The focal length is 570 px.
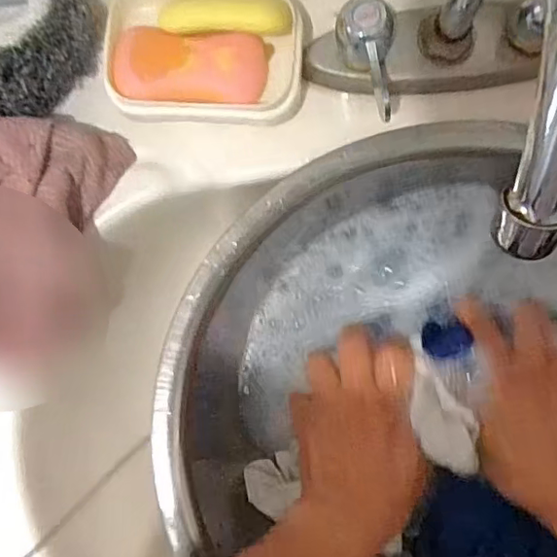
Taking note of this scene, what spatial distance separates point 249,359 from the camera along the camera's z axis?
444 millimetres

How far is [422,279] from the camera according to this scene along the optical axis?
1.333 feet

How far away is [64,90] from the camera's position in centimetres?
38.1

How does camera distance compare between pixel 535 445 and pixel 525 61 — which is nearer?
pixel 525 61

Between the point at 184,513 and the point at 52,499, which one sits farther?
the point at 52,499

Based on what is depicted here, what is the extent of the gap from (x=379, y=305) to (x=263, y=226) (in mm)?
108

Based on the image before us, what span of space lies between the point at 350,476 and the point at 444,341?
4.43 inches

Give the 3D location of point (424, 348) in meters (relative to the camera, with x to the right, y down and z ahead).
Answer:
(0.101, 0.049, 0.393)

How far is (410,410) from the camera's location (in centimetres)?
38.2

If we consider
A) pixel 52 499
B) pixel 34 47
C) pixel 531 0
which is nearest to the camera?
pixel 531 0

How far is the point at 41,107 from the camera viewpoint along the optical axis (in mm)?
374

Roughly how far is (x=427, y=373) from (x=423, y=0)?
242 mm

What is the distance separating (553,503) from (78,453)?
32.6 cm

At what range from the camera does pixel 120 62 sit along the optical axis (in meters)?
0.338

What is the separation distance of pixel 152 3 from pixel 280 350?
255mm

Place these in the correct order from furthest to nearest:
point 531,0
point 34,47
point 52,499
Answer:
point 52,499 → point 34,47 → point 531,0

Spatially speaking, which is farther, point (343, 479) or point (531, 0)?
point (343, 479)

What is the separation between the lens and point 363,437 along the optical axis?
38.3 cm

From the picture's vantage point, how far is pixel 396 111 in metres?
0.360

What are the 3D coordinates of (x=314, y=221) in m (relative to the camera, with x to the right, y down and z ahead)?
(0.028, -0.044, 0.432)

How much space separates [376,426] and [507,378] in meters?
0.095

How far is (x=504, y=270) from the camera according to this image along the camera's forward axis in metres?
0.408

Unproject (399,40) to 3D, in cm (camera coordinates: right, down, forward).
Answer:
(7.5, -14.9, 35.2)
